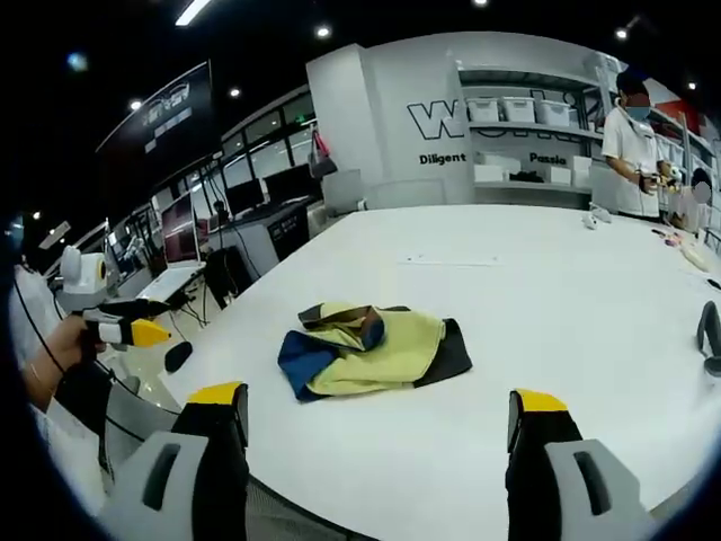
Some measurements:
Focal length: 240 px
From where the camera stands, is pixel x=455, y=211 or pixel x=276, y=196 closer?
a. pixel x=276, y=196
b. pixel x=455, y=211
b

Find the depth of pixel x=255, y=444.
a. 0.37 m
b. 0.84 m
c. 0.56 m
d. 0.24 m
d

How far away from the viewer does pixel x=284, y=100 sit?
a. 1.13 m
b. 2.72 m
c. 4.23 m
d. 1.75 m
b

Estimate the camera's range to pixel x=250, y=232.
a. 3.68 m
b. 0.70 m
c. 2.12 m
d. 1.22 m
c

